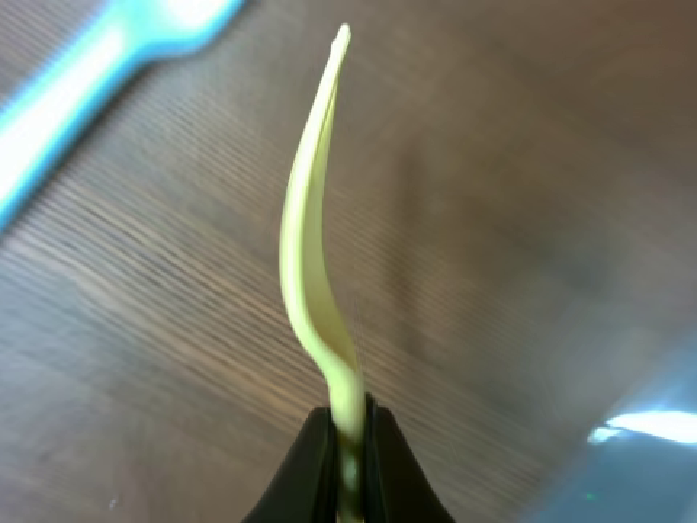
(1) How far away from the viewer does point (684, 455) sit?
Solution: 18.6 centimeters
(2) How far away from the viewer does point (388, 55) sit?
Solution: 14.8 centimeters
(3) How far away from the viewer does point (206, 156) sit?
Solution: 15.4 centimeters
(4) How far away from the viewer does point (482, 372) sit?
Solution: 17.4 centimeters
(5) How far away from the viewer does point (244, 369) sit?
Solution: 17.1 centimeters
